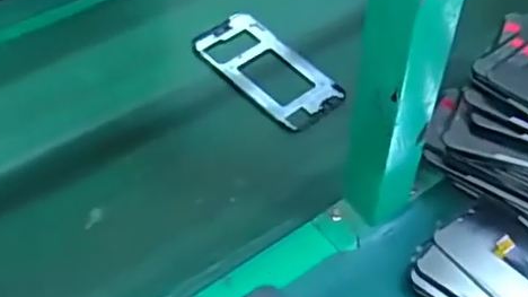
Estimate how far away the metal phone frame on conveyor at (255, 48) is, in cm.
65.5
